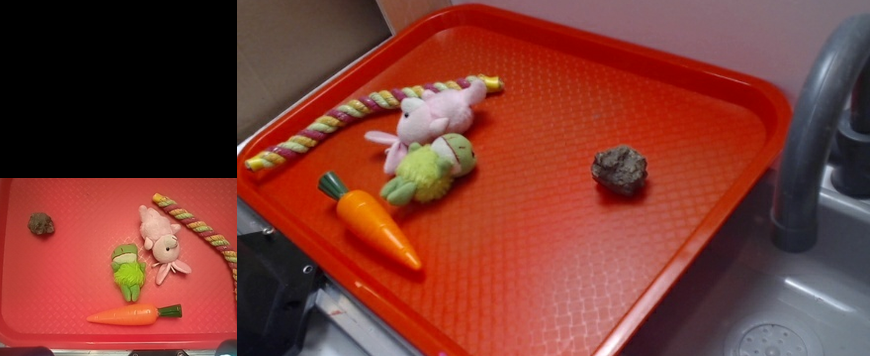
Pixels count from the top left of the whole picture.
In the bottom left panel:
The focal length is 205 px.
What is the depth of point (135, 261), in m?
0.270
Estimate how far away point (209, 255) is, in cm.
29.0
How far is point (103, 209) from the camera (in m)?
0.304
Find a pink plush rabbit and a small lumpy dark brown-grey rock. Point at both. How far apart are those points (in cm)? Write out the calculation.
Pink plush rabbit: pixel (160, 242), depth ≈ 27.0 cm
Small lumpy dark brown-grey rock: pixel (41, 222), depth ≈ 27.9 cm
Offset across the image ≈ 16.6 cm
Depth offset = 27.9 - 27.0 = 0.9 cm
Distance = sqrt(offset across the image^2 + depth offset^2) = sqrt(16.6^2 + 0.9^2) = 16.6 cm
